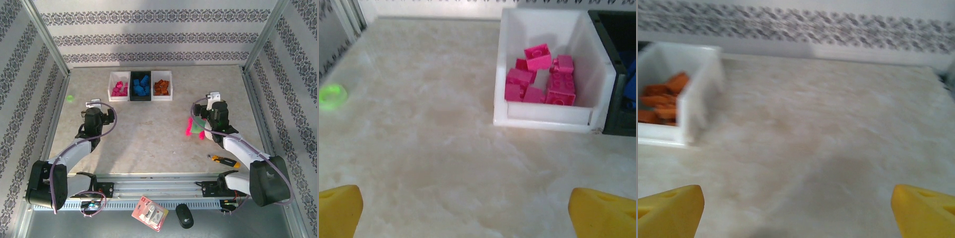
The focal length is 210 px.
Please say distance from gripper finger tip until the black bin at (615, 99).
Answer:
About 21 cm
